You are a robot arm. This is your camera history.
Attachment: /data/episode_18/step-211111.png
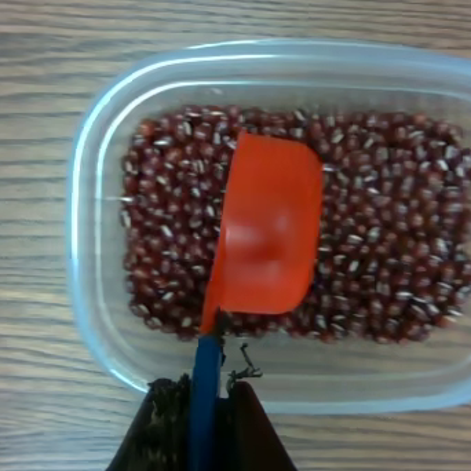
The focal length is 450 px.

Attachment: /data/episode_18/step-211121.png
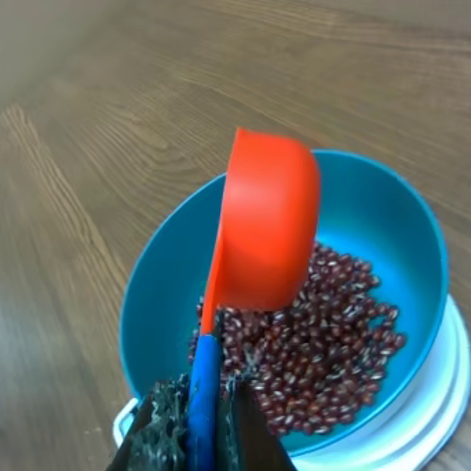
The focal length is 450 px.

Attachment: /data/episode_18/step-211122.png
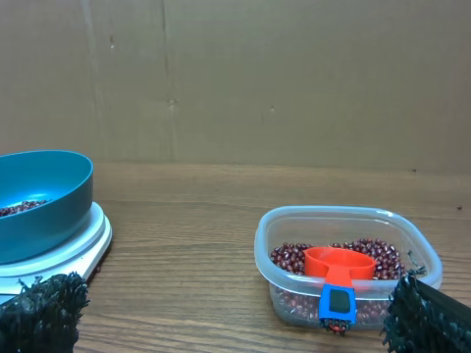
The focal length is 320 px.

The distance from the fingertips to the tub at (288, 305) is 203 mm.
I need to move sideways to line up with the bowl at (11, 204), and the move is 294 mm left.
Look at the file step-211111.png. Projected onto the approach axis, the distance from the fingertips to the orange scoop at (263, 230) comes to 54 mm.
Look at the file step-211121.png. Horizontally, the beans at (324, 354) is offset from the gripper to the right.
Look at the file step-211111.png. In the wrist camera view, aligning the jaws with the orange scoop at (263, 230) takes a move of 14 mm right and 17 mm up.
